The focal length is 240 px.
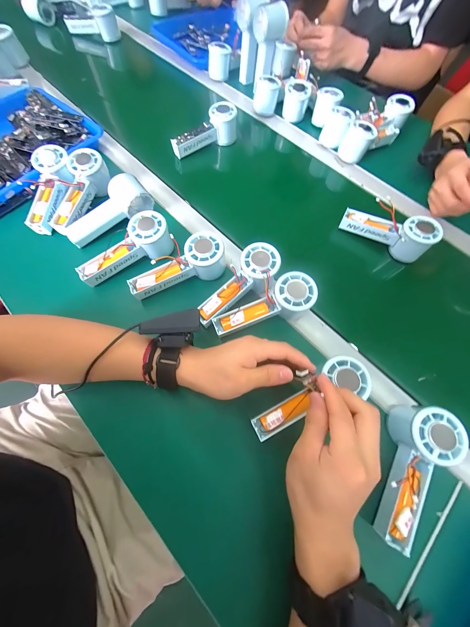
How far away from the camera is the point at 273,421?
0.961 ft

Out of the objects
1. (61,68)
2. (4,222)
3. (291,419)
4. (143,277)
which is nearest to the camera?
(291,419)

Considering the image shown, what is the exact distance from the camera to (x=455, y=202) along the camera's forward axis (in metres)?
0.427

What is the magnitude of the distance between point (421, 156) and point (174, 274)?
0.553 meters

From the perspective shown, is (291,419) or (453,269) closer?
(291,419)

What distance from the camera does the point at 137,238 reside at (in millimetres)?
350

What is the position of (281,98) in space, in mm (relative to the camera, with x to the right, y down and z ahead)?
(116, -540, 577)

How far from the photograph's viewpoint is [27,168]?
436mm

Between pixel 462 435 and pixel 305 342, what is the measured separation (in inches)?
7.56

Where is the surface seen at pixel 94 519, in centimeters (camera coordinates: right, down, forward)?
(-21.6, 31.4, 37.9)

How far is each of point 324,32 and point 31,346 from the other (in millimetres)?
922

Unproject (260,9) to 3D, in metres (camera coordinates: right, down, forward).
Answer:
(0.055, -0.651, 0.484)

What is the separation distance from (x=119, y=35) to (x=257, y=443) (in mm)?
1127

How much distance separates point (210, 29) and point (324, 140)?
0.608 m

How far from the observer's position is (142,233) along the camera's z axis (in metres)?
0.351

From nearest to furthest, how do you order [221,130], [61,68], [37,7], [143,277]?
1. [143,277]
2. [221,130]
3. [37,7]
4. [61,68]

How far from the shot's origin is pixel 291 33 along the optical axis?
639 mm

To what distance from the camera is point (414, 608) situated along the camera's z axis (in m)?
0.260

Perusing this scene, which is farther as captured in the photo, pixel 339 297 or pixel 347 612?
pixel 339 297

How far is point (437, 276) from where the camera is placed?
532 millimetres

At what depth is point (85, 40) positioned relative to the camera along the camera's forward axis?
680 mm

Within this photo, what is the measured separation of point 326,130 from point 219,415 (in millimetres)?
633

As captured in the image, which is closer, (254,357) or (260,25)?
(254,357)
